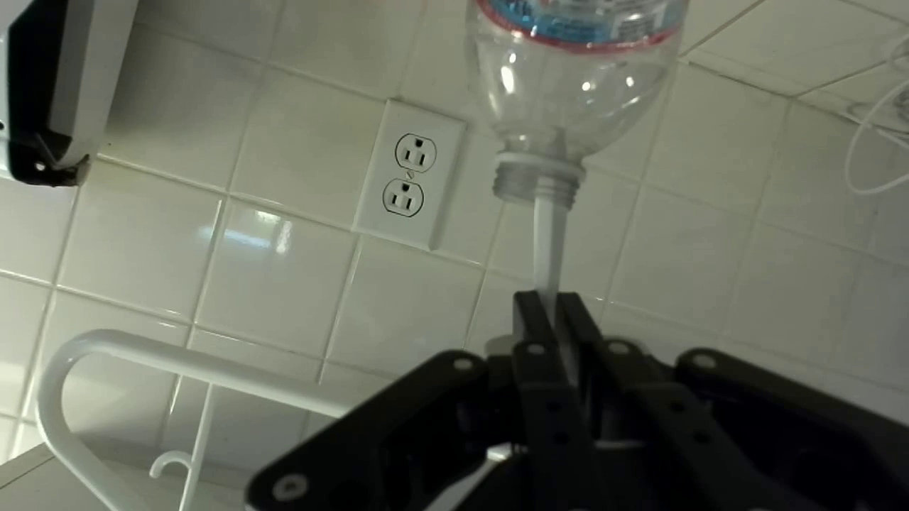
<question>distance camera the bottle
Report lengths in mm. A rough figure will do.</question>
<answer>151mm.</answer>
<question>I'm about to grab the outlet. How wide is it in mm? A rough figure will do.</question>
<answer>70mm.</answer>
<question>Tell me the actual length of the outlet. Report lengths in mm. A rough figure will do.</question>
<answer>111mm.</answer>
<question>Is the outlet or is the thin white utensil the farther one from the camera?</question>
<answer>The outlet.</answer>
